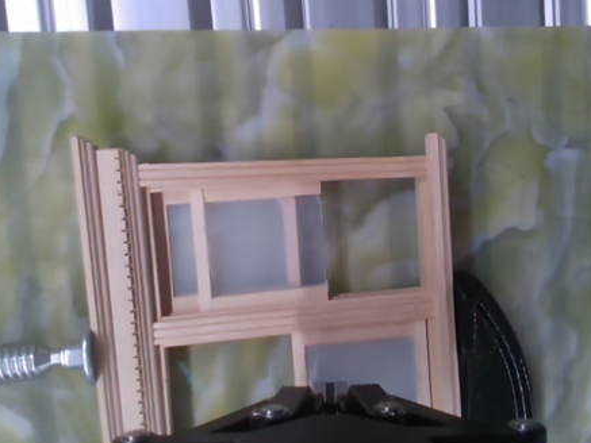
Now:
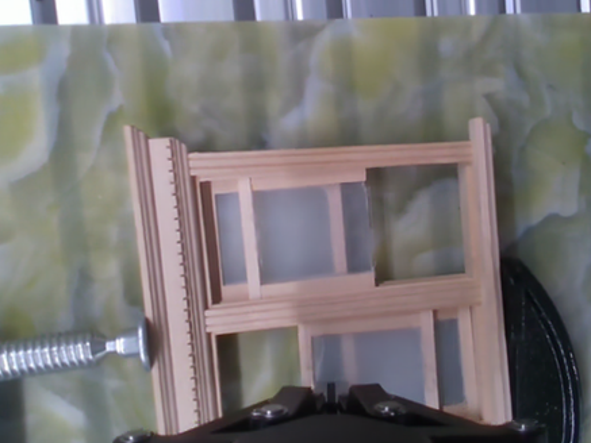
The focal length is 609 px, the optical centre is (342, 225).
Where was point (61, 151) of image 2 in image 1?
[9, 160]
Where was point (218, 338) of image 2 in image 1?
[167, 351]
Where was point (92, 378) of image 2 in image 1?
[39, 389]
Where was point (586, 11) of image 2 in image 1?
[549, 25]
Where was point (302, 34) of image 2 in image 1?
[259, 44]
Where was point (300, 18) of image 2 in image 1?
[258, 28]
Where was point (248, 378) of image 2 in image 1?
[198, 392]
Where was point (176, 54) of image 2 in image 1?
[129, 62]
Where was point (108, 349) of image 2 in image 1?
[53, 361]
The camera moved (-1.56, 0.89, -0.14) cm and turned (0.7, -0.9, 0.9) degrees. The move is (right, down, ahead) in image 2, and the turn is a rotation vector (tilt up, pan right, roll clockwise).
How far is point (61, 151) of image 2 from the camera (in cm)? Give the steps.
Match in image 1: (9, 160)
Lens distortion: small
Corrected for the turn = (9, 160) rotated by (-0.7, 0.9, -0.9) degrees = (21, 173)
Parallax in x = 21 - 61 = -40 px
Pixels from centre = 21 - 342 = -321 px
Depth = (focal length * move right - pixels from centre * move ahead) / parallax = (609 * (-1.56) - (-321) * (-0.14)) / (-40) = (-950.04 - 44.94) / (-40) = -994.98 / (-40) = 24.9 cm
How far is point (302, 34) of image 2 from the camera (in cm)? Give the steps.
Match in image 1: (259, 44)
Lens distortion: small
Corrected for the turn = (259, 44) rotated by (-0.7, 0.9, -0.9) degrees = (266, 54)
Parallax in x = 266 - 302 = -36 px
Pixels from centre = 266 - 342 = -76 px
Depth = (focal length * move right - pixels from centre * move ahead) / parallax = (609 * (-1.56) - (-76) * (-0.14)) / (-36) = (-950.04 - 10.64) / (-36) = -960.68 / (-36) = 26.7 cm
